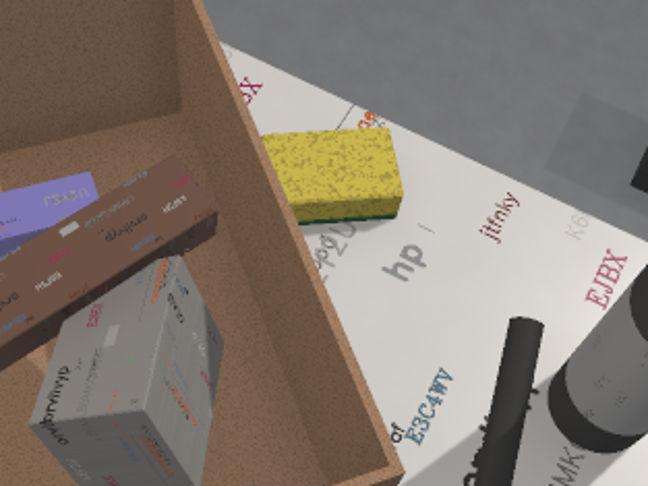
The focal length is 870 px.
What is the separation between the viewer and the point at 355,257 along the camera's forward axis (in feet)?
2.279

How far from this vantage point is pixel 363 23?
213.0cm

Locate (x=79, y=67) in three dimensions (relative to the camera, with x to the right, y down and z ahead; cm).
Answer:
(-18.5, -13.2, 66.9)

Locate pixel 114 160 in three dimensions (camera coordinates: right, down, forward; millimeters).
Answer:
(-172, -67, 719)

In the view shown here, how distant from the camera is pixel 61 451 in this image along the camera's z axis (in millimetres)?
450

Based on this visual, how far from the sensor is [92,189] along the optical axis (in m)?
0.594

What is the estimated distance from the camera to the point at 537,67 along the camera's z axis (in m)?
2.109

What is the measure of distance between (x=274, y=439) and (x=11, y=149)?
1.069ft

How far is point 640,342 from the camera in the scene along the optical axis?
51.0 cm

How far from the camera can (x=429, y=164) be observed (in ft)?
2.466

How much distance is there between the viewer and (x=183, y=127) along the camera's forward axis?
29.29 inches
